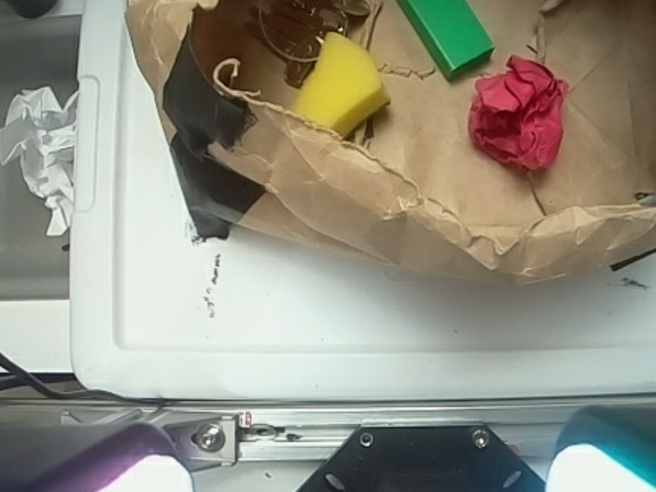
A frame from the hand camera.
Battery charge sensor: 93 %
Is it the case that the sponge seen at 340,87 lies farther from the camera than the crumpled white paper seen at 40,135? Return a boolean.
false
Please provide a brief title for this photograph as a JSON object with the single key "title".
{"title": "Open Brown Paper Bag with Assorted Items on a White Surface"}
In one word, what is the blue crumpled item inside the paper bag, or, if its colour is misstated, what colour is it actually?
Red
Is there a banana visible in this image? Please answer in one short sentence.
No, there is no banana visible.
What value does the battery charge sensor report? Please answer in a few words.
93 % battery charge
